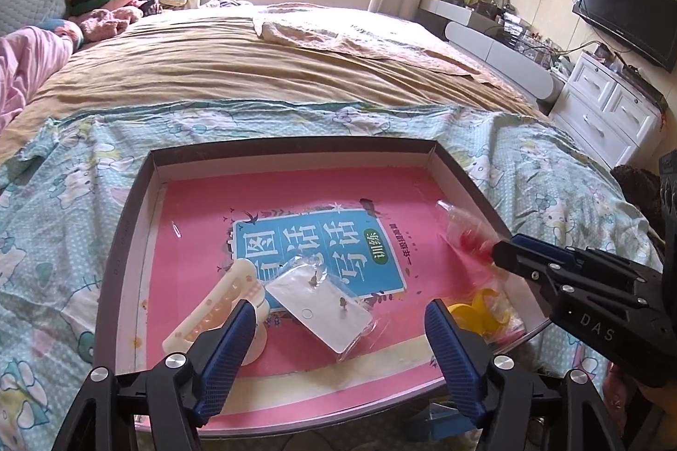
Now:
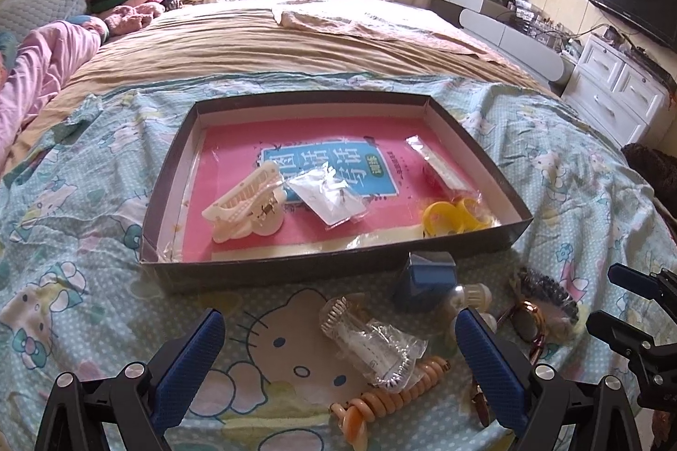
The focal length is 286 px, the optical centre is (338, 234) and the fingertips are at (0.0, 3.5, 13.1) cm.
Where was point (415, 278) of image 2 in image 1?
[435, 433]
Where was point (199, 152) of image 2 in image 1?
[157, 222]
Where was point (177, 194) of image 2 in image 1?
[132, 292]
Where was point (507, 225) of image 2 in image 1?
[532, 329]
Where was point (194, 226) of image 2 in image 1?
[156, 340]
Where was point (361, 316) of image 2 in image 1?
out of view
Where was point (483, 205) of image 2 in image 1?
[501, 296]
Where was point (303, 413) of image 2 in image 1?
out of view
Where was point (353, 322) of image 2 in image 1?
out of view
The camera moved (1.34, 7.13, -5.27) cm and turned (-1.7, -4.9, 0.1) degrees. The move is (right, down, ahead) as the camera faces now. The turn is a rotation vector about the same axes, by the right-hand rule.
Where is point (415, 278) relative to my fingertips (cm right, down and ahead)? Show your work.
Same point in image 1: (435, 433)
Lens distortion: too large to triangulate
Depth ~ 16.4 cm
Right of the camera ~ 4.6 cm
Down from the camera ~ 2.6 cm
Offset = (right, down, depth) - fingertips = (4.6, 2.6, 16.4) - (0.0, 3.5, 13.1) = (4.6, -0.9, 3.3) cm
Between the fingers? no
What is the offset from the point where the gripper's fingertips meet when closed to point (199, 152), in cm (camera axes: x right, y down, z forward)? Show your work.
Same point in image 1: (157, 222)
Lens distortion: too large to triangulate
Depth ~ 27.1 cm
Right of the camera ~ -14.8 cm
Down from the camera ~ -8.8 cm
Offset = (right, down, depth) - fingertips = (-14.8, -8.8, 27.1) - (0.0, 3.5, 13.1) = (-14.8, -12.3, 14.0) cm
Between the fingers? no
